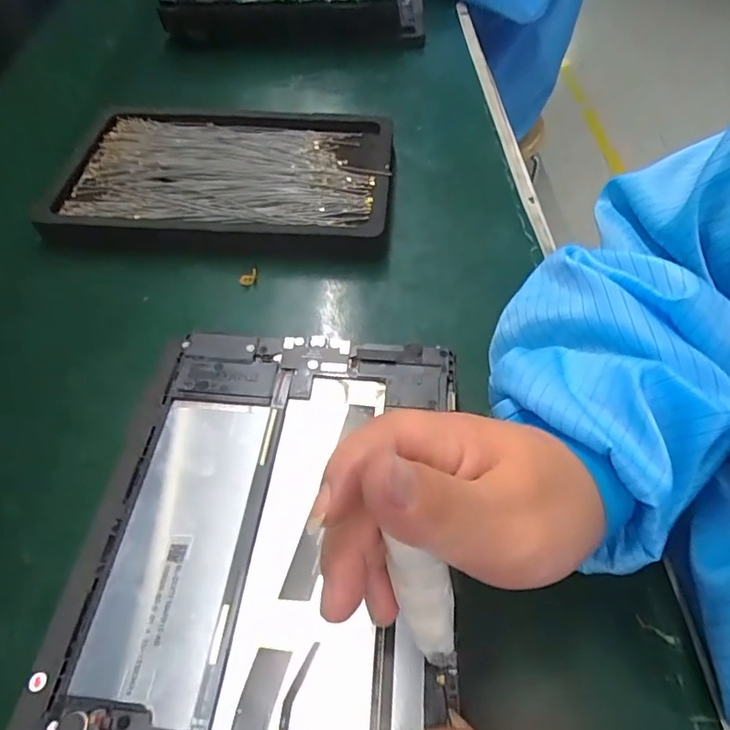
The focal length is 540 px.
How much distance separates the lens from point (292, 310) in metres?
0.350

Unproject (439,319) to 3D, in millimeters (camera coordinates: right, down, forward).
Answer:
(47, -29, 340)

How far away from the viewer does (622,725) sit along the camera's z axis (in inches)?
8.67

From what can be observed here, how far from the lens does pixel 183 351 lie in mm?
290

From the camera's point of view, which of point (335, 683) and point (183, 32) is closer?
point (335, 683)

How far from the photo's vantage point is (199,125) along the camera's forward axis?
1.455ft

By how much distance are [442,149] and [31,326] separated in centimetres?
34.5

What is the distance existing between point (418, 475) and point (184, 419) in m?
0.158

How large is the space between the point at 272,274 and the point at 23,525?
0.203 m

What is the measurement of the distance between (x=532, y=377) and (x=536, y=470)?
5.0cm

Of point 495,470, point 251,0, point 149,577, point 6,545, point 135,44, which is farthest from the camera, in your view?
point 135,44

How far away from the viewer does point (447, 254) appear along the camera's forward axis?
379mm

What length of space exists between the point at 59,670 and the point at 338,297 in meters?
0.240

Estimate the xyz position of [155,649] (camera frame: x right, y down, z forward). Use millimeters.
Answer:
(-82, 111, 208)

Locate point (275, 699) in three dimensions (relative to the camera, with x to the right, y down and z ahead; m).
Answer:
(-0.033, 0.124, 0.199)

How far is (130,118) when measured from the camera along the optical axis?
445 mm

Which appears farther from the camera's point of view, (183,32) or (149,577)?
(183,32)

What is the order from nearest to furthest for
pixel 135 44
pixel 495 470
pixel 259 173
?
pixel 495 470 < pixel 259 173 < pixel 135 44

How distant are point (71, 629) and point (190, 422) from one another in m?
0.099

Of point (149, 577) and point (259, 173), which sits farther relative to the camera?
point (259, 173)

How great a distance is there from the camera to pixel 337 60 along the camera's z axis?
1.731 feet

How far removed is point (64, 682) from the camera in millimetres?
201

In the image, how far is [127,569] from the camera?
226 mm
